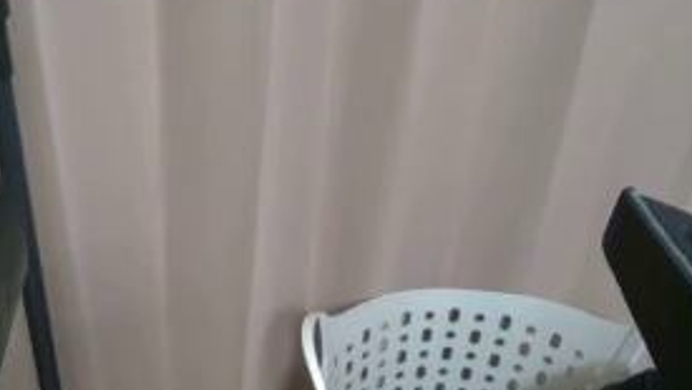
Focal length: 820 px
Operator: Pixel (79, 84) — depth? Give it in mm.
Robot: 843 mm.
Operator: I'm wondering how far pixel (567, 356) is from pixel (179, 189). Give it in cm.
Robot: Just about 56.7 cm.
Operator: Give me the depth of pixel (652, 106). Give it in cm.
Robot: Approximately 100.9 cm.
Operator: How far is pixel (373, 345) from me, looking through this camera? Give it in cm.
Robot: Maybe 114.0 cm.
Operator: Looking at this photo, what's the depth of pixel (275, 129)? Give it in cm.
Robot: 92.2 cm, roughly.
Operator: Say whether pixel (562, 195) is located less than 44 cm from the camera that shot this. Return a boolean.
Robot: false
